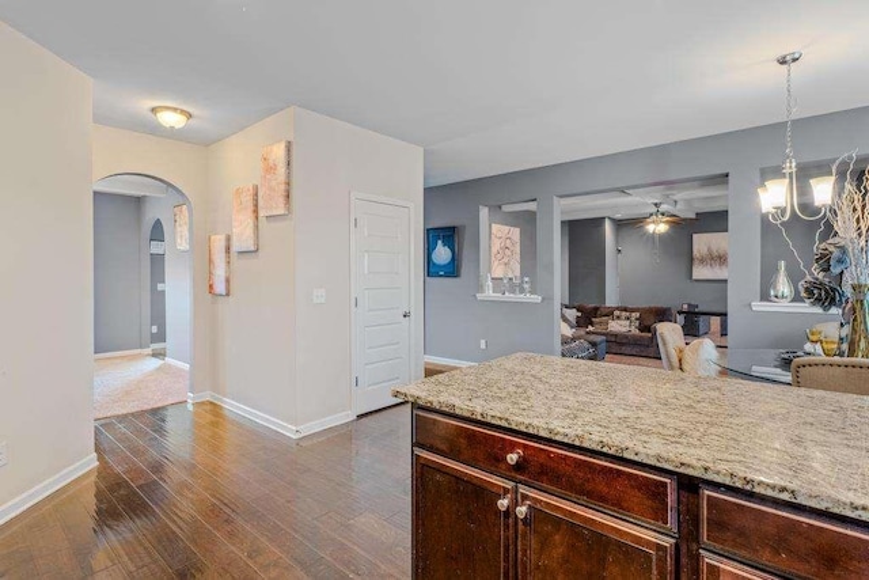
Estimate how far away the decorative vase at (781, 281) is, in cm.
341.2
